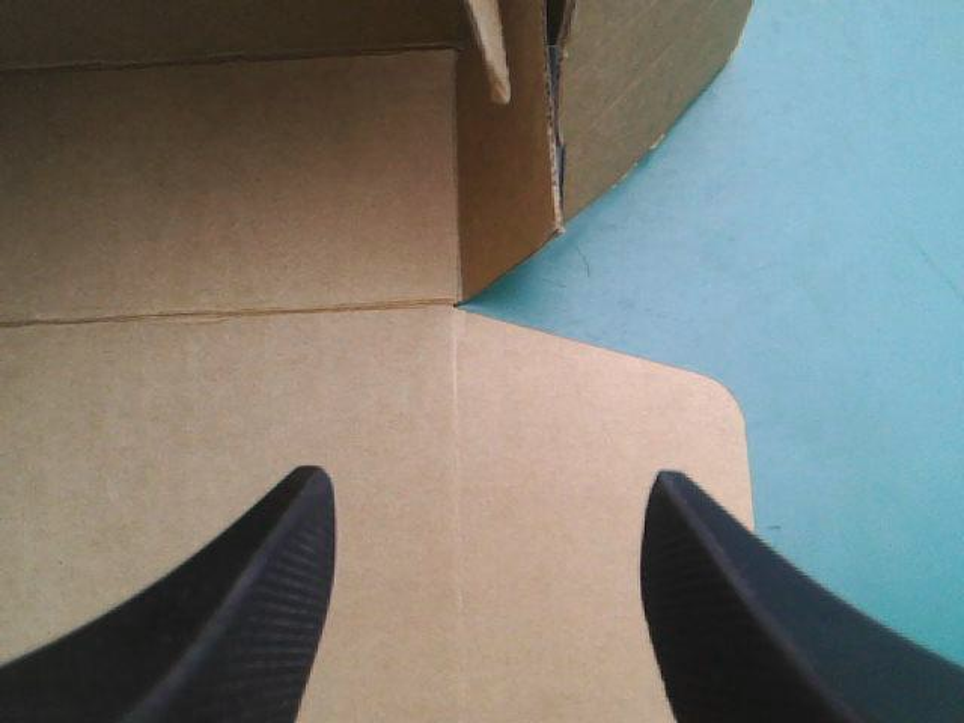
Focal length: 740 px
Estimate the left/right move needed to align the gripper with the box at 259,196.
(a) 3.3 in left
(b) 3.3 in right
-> a
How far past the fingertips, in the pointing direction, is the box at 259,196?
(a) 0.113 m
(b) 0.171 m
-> b
